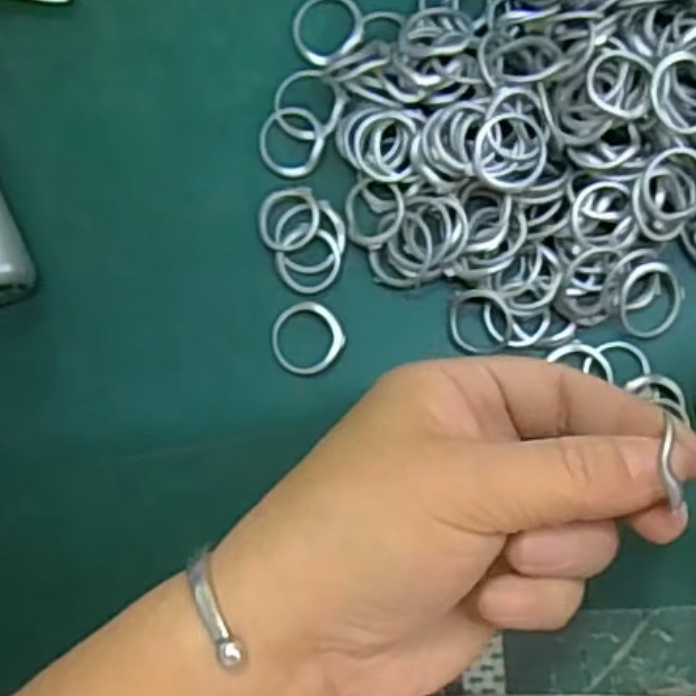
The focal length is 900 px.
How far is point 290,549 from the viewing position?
0.640ft

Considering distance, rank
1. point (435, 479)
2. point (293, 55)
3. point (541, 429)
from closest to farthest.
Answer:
point (435, 479) → point (541, 429) → point (293, 55)

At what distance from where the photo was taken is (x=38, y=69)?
0.298 metres

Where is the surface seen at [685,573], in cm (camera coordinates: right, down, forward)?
(10.2, 6.8, 26.1)

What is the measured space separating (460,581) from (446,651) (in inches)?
1.13

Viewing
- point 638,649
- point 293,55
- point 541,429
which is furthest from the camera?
point 293,55

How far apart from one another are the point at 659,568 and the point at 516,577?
0.079 meters

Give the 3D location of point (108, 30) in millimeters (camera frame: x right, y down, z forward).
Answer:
(-74, -99, 298)

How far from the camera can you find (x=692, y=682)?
0.845ft

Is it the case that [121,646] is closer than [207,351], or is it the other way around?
[121,646]

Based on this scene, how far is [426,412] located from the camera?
0.216 meters

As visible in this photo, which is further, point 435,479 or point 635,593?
point 635,593

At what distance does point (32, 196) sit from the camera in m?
0.296

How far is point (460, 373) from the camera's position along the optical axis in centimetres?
22.7

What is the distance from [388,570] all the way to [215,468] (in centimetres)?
10.2

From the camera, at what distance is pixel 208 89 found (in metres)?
0.291

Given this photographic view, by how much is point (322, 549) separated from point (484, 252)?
113 mm

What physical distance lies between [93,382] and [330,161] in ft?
0.327

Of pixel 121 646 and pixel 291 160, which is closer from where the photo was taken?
pixel 121 646

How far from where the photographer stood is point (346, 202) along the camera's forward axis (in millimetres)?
280

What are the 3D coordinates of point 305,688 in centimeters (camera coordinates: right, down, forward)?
(-1.0, 7.8, 20.3)

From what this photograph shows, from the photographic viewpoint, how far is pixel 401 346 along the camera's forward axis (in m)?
0.279

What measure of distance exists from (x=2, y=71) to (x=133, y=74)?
0.135 feet
